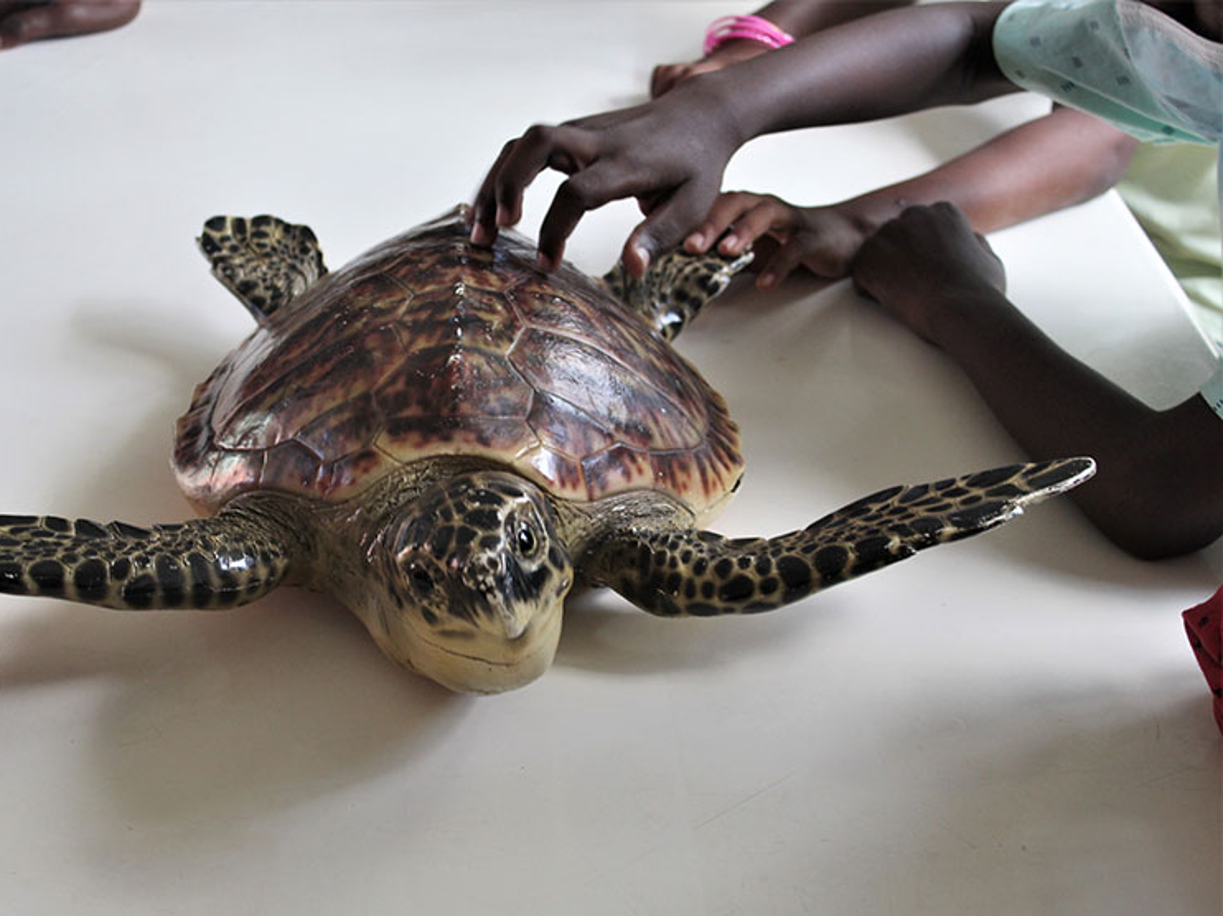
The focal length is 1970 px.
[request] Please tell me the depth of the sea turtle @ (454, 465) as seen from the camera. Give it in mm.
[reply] 892 mm
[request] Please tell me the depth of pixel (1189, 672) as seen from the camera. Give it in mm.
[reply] 917 mm
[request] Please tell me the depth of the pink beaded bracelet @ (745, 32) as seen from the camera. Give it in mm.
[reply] 1366 mm
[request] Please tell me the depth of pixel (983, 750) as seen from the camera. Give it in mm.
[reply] 874 mm
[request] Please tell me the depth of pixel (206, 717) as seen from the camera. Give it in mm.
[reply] 881 mm
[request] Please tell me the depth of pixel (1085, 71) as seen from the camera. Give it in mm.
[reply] 1047 mm
